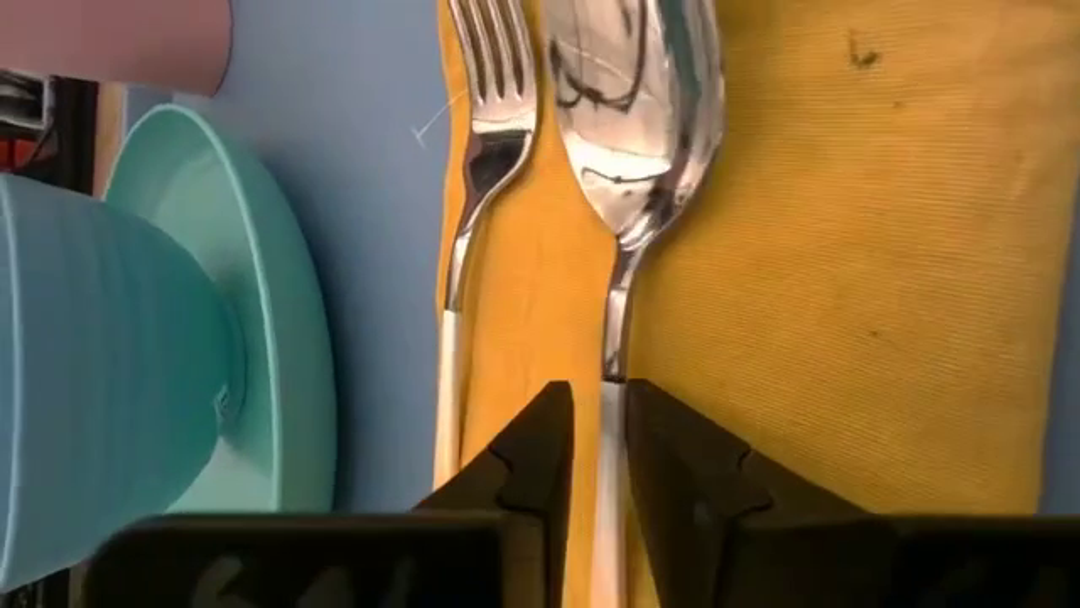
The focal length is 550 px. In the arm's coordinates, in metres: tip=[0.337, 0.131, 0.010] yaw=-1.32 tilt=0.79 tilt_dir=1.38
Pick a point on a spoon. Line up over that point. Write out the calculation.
Spoon: at (618, 119)
Spot straight below the gripper: (597, 399)
Error right in the picture ≈ 0.003 m
Error up in the picture ≈ 0.055 m
Picture right, in the arm's axes = (cos(yaw), sin(yaw)) = (cos(-1.32), sin(-1.32)) = (0.248, -0.969)
Picture up, in the arm's axes = (-sin(yaw), cos(yaw)) = (0.969, 0.248)
Move = error right × picture right + error up × picture up = 0.003 × (0.248, -0.969) + 0.055 × (0.969, 0.248) = (0.054, 0.011) m
New position = tip + move = (0.337, 0.131) + (0.054, 0.011) = (0.391, 0.142) m
Distance to move = √(0.054² + 0.011²) = 0.055 m
Lined up before moving (within 0.02 m)? 0.055 ≥ 0.02, so no
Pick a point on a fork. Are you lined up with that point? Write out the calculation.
Fork: at (480, 152)
Spot straight below the gripper: (597, 399)
Error right in the picture ≈ -0.038 m
Error up in the picture ≈ 0.055 m
Picture right, in the arm's axes = (cos(yaw), sin(yaw)) = (cos(-1.32), sin(-1.32)) = (0.248, -0.969)
Picture up, in the arm's axes = (-sin(yaw), cos(yaw)) = (0.969, 0.248)
Move = error right × picture right + error up × picture up = -0.038 × (0.248, -0.969) + 0.055 × (0.969, 0.248) = (0.044, 0.050) m
New position = tip + move = (0.337, 0.131) + (0.044, 0.050) = (0.381, 0.181) m
Distance to move = √(0.044² + 0.050²) = 0.067 m
Lined up (within 0.02 m)? 0.067 ≥ 0.02, so no
